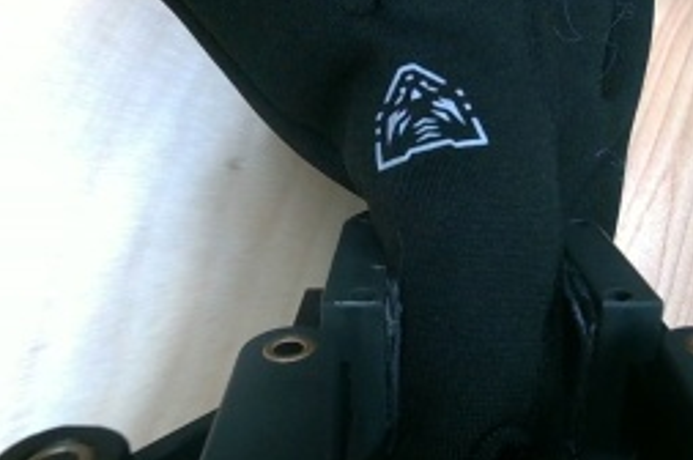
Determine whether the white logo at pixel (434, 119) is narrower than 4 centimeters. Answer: yes
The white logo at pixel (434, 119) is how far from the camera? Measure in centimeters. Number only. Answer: 9.1
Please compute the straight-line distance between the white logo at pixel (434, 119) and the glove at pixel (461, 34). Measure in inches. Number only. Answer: 0.6
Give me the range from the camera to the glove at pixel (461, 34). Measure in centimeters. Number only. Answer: 9.5
